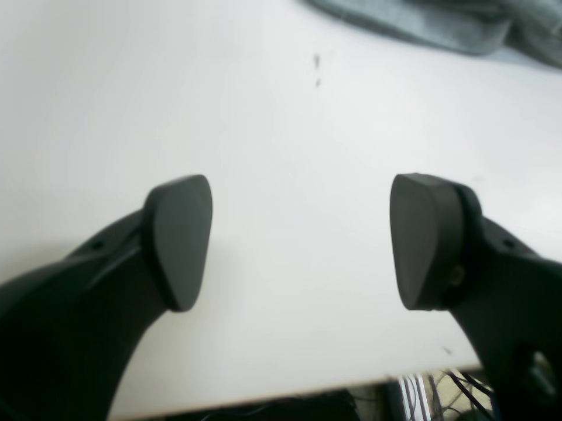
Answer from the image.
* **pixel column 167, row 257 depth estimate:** 3 in
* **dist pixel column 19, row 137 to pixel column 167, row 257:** 8 in
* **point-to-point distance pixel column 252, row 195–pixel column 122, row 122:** 4 in
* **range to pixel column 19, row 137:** 9 in
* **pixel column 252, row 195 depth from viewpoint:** 8 in
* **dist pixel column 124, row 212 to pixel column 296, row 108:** 5 in
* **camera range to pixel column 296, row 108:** 8 in
